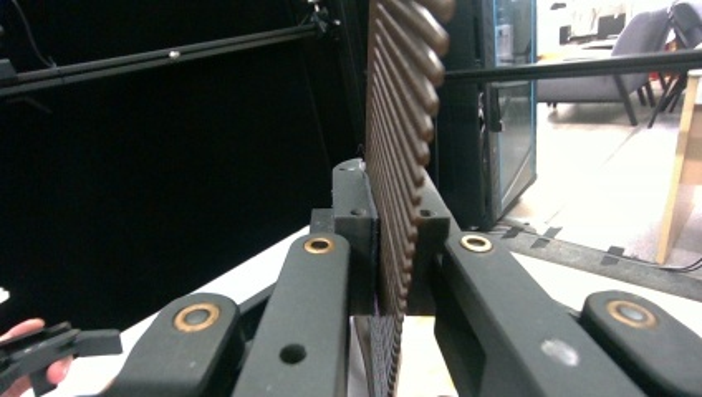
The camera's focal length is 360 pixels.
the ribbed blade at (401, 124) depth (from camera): 6 cm
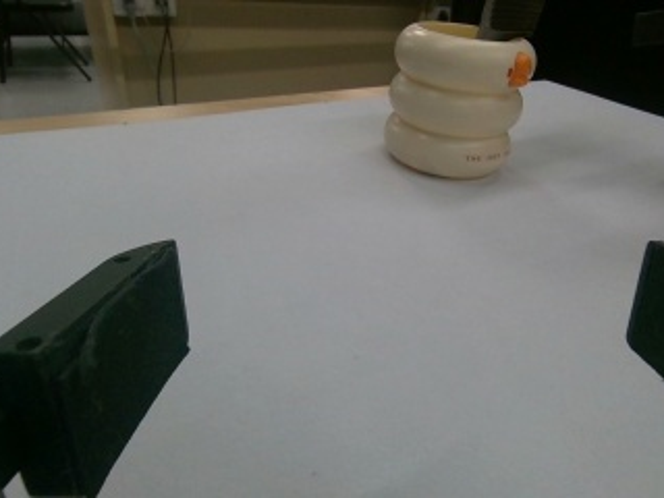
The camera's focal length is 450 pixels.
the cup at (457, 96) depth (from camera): 31 cm
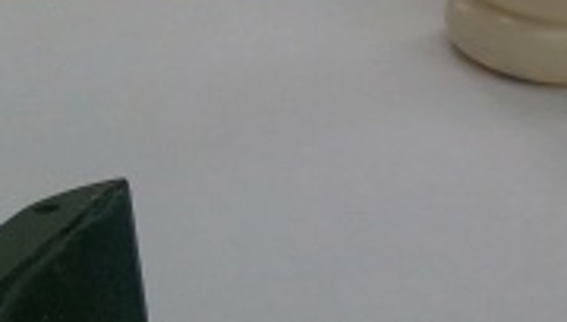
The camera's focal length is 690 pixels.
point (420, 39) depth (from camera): 38 cm
